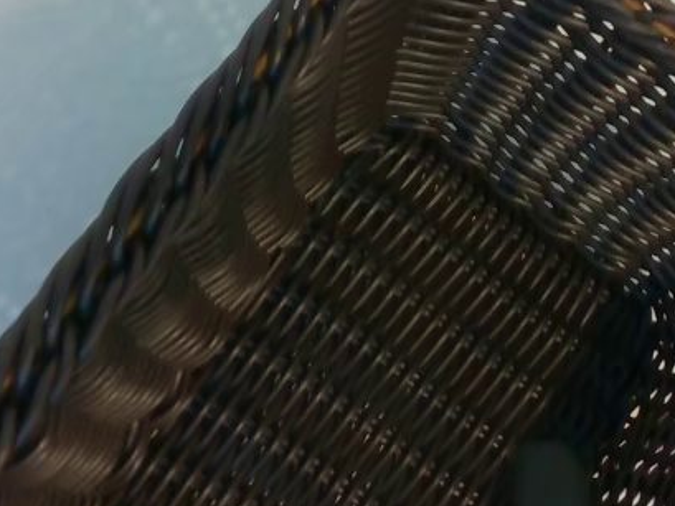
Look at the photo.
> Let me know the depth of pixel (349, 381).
Close to 30.7 cm.
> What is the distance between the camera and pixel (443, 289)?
31.3 cm from the camera.
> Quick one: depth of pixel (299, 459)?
Maybe 30.2 cm.
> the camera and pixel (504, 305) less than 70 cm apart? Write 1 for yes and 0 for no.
1
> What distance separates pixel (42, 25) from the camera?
I'd say 31.6 cm.
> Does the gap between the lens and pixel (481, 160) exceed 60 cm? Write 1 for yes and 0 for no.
0
